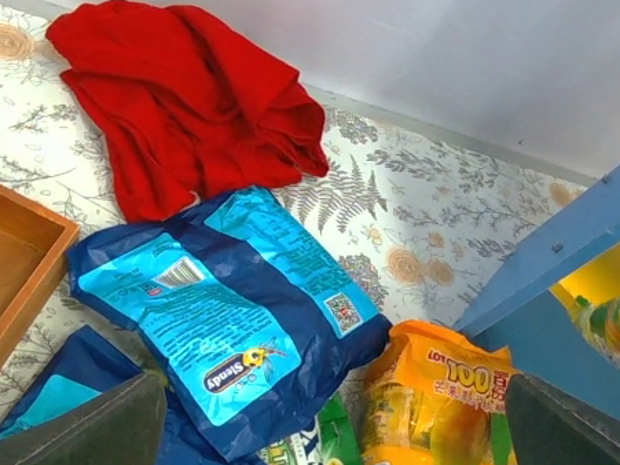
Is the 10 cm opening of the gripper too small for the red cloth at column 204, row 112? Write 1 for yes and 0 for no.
1
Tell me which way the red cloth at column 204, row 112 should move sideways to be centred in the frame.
right
